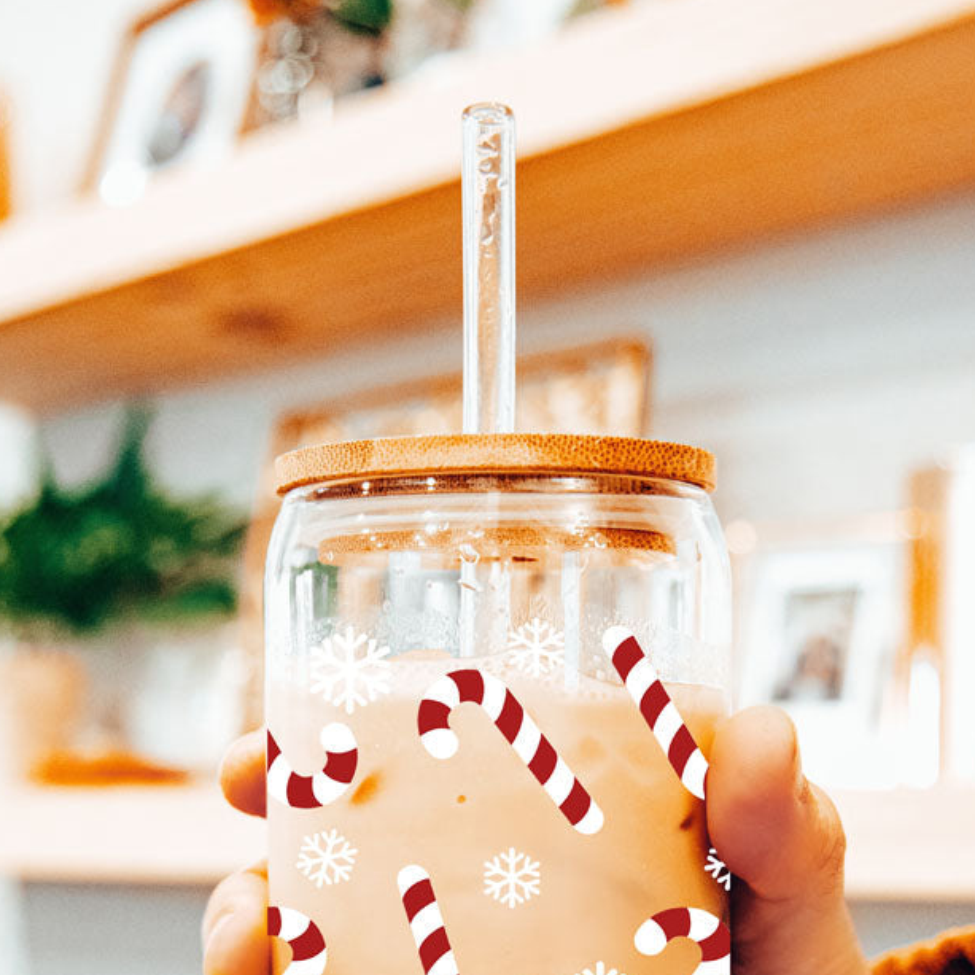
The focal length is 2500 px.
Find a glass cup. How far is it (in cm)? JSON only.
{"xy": [495, 918], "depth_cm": 37.7}
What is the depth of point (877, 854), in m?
0.61
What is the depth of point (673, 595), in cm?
39.9
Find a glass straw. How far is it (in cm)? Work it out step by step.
Pixel: (489, 269)
Endpoints: (489, 102), (492, 430)
Size in the image = √((492 − 489)² + (430 − 102)²) = 328 px
Real size ≈ 5.1 cm
Depth = focal length × real size / size in the image = 2500 × 5.1 / 328 = 38.9 cm
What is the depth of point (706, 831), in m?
0.39
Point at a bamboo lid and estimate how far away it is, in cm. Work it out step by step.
Pixel: (493, 458)
Endpoints: (275, 462), (710, 458)
Size in the image = √((710 − 275)² + (462 − 458)²) = 435 px
Real size ≈ 6.5 cm
Depth = focal length × real size / size in the image = 2500 × 6.5 / 435 = 37.4 cm
